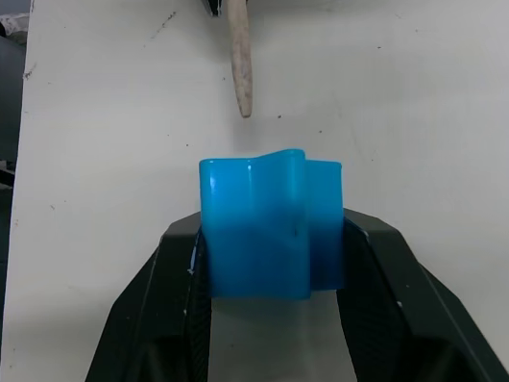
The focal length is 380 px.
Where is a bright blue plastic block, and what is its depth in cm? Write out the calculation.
Pixel: (273, 217)
Opposite edges: (269, 154), (275, 296)
Apparent size = √((275 − 269)² + (296 − 154)²) = 142 px
Physical size ≈ 2.9 cm
Depth = focal length × physical size / apparent size = 380 × 2.9 / 142 = 7.8 cm
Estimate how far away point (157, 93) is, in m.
0.114
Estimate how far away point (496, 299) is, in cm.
9.9
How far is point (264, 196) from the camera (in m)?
0.077
